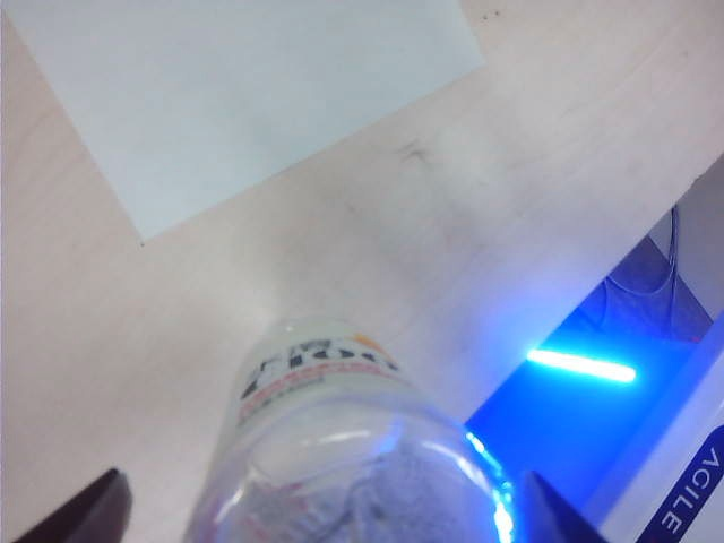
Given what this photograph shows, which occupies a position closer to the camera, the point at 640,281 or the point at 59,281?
the point at 59,281

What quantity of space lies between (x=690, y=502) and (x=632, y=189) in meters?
0.205

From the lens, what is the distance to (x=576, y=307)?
0.317 m

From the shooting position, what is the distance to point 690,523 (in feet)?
1.087

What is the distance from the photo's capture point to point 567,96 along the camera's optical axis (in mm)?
309

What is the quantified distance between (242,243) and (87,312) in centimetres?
8.2

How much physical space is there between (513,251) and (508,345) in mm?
56

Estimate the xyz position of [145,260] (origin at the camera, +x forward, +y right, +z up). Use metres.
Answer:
(0.259, -0.114, 0.006)

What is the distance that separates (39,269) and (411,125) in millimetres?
203

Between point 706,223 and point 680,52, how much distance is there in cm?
100.5

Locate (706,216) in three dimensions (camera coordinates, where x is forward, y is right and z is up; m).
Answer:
(1.161, 0.753, 0.127)

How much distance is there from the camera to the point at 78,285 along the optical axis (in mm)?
253

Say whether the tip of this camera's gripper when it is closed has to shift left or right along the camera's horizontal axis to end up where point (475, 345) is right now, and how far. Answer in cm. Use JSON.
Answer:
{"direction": "right", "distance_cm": 7.0}

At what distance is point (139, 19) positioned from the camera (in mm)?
253

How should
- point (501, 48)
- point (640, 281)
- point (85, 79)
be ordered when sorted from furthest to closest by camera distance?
1. point (640, 281)
2. point (501, 48)
3. point (85, 79)

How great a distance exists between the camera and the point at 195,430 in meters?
0.268

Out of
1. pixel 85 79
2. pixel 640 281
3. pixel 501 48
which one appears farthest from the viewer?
pixel 640 281

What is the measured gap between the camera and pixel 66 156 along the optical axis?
249mm

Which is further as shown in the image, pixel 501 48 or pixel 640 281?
pixel 640 281

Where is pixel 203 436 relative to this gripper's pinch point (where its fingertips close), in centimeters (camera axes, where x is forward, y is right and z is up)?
(17.5, -7.9, -4.7)

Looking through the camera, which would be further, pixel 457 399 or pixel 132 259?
pixel 457 399

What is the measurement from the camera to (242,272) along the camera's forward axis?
27.0cm

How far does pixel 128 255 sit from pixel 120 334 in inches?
1.57

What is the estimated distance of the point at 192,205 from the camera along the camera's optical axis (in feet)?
0.863

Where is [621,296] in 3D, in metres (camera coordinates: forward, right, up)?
(1.104, 0.535, -0.051)

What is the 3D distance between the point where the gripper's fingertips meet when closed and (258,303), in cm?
18.6

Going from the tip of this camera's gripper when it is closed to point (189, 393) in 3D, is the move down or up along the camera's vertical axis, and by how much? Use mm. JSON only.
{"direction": "down", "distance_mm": 24}
